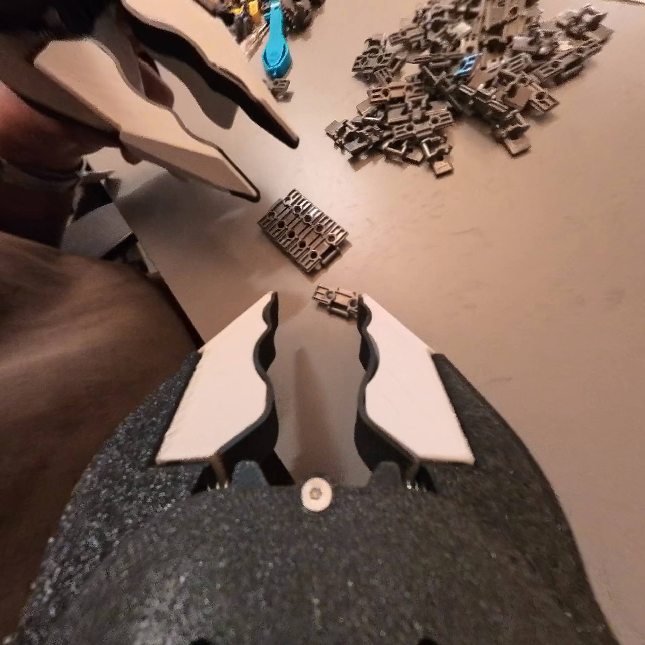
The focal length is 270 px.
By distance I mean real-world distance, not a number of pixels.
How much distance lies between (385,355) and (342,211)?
13.5 centimetres

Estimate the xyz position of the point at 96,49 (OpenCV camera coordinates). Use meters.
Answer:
(-0.101, -0.122, 0.121)

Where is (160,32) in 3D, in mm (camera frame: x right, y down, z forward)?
(-78, -140, 130)

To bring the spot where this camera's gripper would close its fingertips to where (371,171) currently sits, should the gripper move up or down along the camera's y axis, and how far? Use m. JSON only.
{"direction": "up", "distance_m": 0.095}

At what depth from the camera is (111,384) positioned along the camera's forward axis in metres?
0.149

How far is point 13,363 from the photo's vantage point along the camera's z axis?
0.433 ft

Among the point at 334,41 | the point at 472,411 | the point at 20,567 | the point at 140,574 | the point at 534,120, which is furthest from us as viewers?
the point at 334,41

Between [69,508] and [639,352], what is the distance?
220 millimetres

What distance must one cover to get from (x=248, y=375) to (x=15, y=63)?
0.168 m

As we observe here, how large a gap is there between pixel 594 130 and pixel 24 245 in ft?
1.254

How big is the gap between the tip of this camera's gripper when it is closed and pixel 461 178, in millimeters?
124

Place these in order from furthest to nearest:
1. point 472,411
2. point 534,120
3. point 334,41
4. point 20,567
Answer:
point 334,41 → point 534,120 → point 20,567 → point 472,411

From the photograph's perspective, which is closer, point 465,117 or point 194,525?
point 194,525

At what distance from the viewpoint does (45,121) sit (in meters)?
0.160

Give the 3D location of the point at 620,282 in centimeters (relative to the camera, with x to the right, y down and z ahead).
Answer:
(15.6, -2.1, 14.2)

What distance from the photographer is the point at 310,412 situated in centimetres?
16.2

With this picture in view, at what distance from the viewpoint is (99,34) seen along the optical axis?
14.0 centimetres

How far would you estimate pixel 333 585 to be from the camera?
4.1 centimetres

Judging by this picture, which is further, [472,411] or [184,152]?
[184,152]

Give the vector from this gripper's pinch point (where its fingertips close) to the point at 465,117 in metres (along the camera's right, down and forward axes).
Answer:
(0.099, -0.129, 0.036)

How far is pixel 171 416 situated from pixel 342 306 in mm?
120

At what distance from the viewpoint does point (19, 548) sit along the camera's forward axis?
0.320ft

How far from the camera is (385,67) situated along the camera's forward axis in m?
0.200

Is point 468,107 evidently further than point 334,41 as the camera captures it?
No

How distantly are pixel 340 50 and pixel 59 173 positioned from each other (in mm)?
251

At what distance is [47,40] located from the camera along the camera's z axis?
0.118 meters

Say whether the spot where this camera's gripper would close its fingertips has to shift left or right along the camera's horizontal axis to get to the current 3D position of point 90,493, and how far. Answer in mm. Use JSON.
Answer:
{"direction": "left", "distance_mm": 48}
